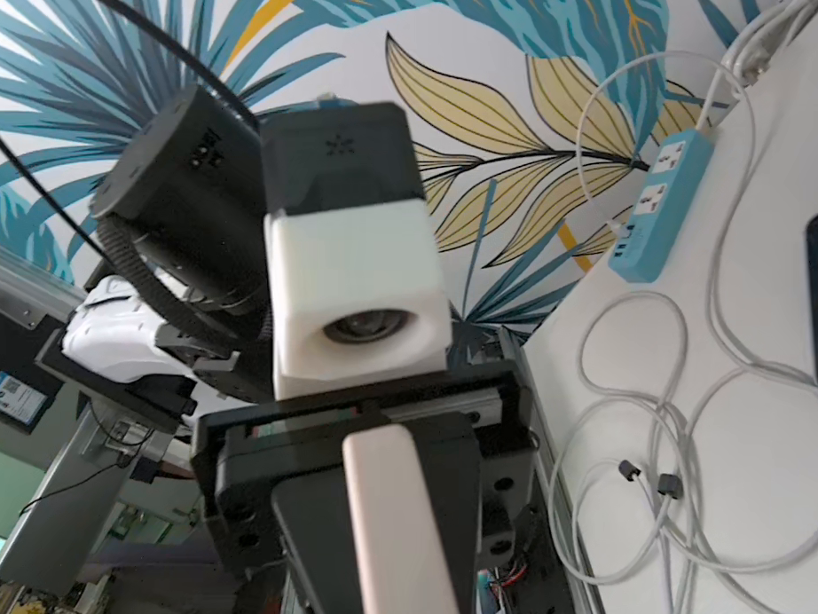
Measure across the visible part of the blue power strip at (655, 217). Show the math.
True span ≈ 16.6 cm
Edges: (627, 280), (695, 130)
Span in pixels = √((695 − 627)² + (280 − 130)²) = 165 px
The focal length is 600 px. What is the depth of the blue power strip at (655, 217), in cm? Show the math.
Distance = focal length × true span ÷ span in pixels = 600 × 16.6 ÷ 165 = 60.4 cm
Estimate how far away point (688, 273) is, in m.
0.583
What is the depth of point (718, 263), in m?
0.555
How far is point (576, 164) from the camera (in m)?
0.745
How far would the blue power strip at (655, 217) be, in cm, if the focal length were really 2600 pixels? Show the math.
Distance = focal length × true span ÷ span in pixels = 2600 × 16.6 ÷ 165 = 261.6 cm
